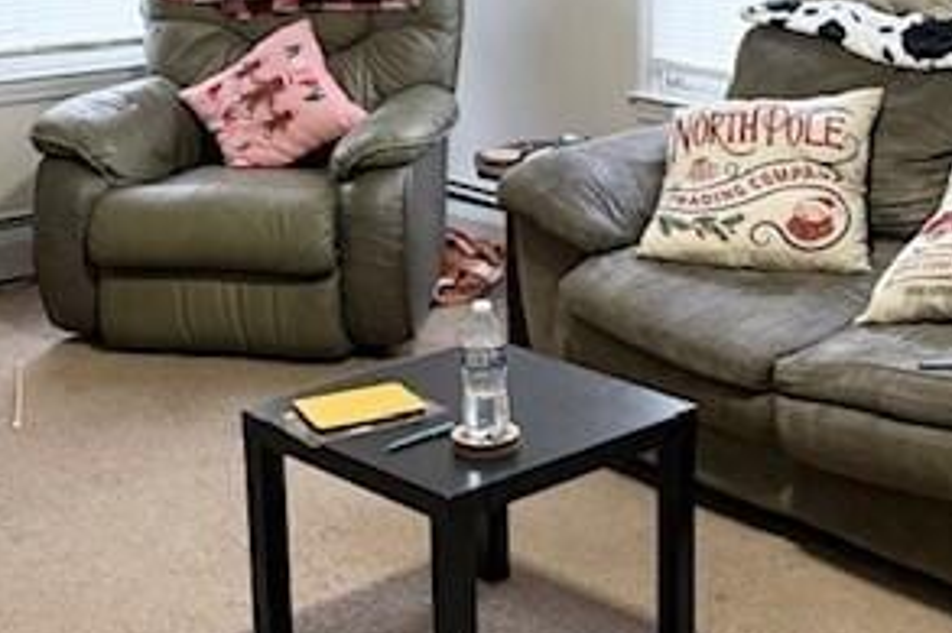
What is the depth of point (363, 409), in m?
2.922
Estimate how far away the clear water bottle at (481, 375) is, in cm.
277.9
